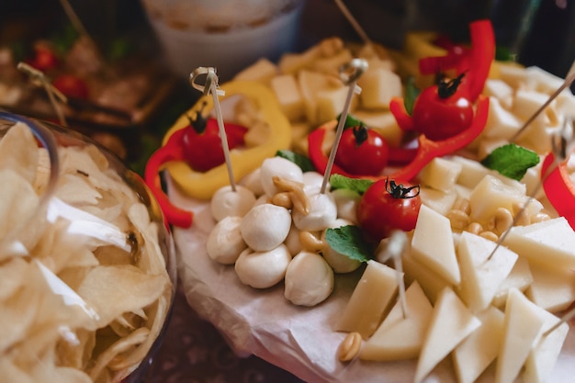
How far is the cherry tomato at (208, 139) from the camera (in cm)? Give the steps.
Endpoints: (186, 127), (241, 146)
Physical span ≈ 3.2 cm
Apparent span = sqrt((241 - 186)^2 + (146 - 127)^2) = 58 px
Focal length ≈ 620 px
Depth = focal length * physical span / apparent span = 620 * 3.2 / 58 = 34.2 cm
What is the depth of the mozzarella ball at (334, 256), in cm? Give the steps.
Endpoints: (335, 220), (350, 272)
Physical span ≈ 2.5 cm
Apparent span = sqrt((350 - 335)^2 + (272 - 220)^2) = 54 px
Depth = focal length * physical span / apparent span = 620 * 2.5 / 54 = 28.7 cm
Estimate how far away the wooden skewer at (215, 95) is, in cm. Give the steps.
Endpoints: (191, 72), (236, 190)
Physical span ≈ 5.5 cm
Apparent span = sqrt((236 - 191)^2 + (190 - 72)^2) = 126 px
Depth = focal length * physical span / apparent span = 620 * 5.5 / 126 = 27.1 cm
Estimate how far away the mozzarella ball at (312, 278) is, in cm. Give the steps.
Endpoints: (308, 252), (308, 306)
Physical span ≈ 2.5 cm
Apparent span = 306 - 252 = 54 px
Depth = focal length * physical span / apparent span = 620 * 2.5 / 54 = 28.7 cm
